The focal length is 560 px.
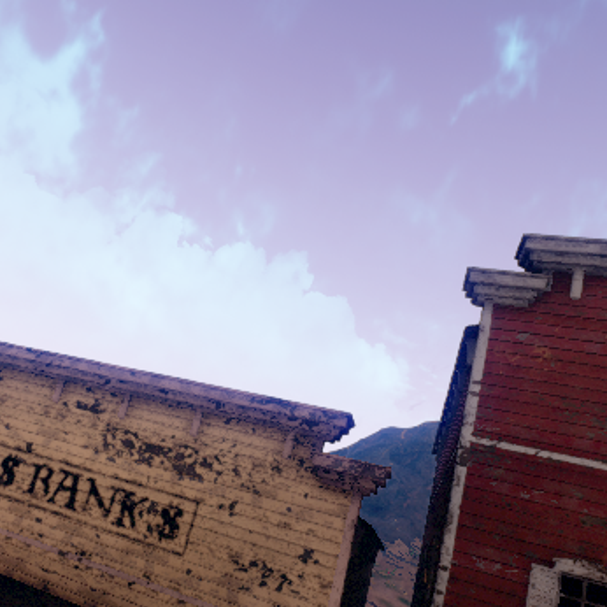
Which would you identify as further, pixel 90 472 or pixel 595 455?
pixel 90 472

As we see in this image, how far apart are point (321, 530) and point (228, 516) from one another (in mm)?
1712

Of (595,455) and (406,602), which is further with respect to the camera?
(406,602)

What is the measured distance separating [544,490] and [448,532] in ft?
5.48

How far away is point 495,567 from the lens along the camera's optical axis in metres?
9.20

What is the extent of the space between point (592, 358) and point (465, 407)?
2.21 metres

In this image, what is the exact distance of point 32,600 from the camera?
30.2 feet

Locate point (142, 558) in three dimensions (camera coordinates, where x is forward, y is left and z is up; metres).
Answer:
(9.79, 3.03, -4.85)

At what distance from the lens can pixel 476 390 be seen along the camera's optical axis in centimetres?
1047

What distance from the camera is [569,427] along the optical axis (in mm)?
10029

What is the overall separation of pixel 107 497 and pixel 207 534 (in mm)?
2231

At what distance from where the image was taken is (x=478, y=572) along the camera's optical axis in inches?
362

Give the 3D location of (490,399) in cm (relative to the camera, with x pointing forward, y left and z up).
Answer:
(1040, -317, -176)

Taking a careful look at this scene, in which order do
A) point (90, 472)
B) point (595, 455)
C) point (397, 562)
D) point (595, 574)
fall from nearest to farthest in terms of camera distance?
point (595, 574) < point (595, 455) < point (90, 472) < point (397, 562)

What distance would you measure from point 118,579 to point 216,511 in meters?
2.29

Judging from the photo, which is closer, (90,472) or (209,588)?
(209,588)

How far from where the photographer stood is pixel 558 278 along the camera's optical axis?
1119cm

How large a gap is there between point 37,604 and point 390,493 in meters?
45.5

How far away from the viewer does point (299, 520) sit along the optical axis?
9.77m

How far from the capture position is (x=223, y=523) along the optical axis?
390 inches

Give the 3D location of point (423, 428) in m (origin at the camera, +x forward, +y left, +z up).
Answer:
(62.43, -12.44, -13.97)

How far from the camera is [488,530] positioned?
31.0 ft

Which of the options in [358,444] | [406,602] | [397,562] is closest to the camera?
[406,602]
